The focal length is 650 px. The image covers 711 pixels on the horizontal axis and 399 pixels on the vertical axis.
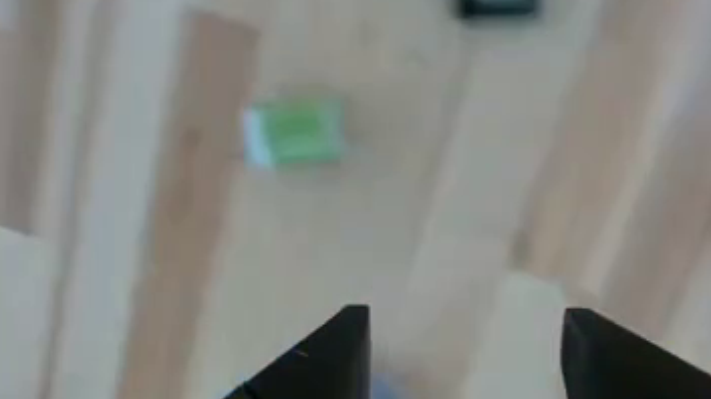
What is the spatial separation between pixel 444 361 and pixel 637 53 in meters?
0.166

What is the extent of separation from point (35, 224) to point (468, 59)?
9.35 inches

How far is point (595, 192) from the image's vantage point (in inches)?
11.19

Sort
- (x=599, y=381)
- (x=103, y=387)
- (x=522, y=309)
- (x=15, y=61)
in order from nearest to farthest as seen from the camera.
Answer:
(x=599, y=381) → (x=522, y=309) → (x=15, y=61) → (x=103, y=387)

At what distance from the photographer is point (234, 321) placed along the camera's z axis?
1.112 ft

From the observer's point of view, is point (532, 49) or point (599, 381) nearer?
point (599, 381)

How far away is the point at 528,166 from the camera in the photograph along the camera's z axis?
28.9 centimetres

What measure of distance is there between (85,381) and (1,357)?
0.171 ft

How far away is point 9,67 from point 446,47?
215 mm

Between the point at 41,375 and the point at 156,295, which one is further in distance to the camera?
the point at 41,375

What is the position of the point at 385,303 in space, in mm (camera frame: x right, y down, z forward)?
(15, 51, 318)

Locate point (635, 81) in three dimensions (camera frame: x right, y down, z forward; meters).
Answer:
(0.119, -0.050, 0.271)

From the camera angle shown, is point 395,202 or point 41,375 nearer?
point 395,202

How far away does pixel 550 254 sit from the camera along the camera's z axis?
0.294 meters

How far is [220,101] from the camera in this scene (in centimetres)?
31.6

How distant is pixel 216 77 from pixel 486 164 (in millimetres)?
131

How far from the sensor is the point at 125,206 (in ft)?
1.113

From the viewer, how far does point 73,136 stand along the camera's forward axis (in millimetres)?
337

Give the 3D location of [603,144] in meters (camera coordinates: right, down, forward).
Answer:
(0.108, -0.024, 0.279)

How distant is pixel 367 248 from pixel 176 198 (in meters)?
0.098

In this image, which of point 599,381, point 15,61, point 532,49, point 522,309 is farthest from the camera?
point 15,61

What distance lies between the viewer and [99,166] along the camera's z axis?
1.108ft

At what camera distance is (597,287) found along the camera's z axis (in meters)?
0.292
